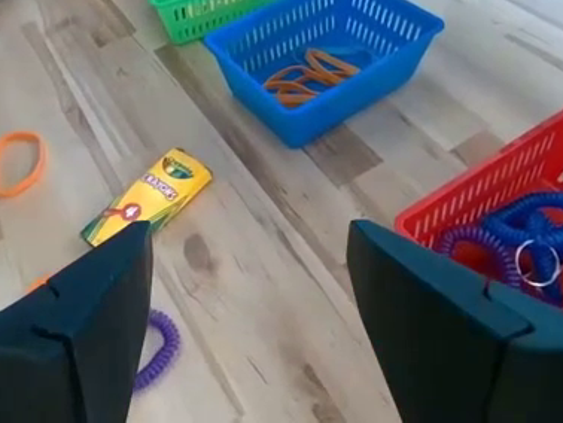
Q: Quick one: fingertip distance to the purple coil at (160, 320)? Reply in plain English.
A: Looks like 21.0 centimetres.
Q: Which way is the blue basket at (341, 15) from the fingertips, left or right, and how far? Reply in plain English.
A: Should be 10.6 centimetres right.
Q: The yellow crayon box at (172, 182) — left of the gripper or not? Reply YES or NO.
A: YES
Q: Give the depth of the blue basket at (341, 15) relative to the camera. Reply in plain English.
A: Looks like 44.1 centimetres.
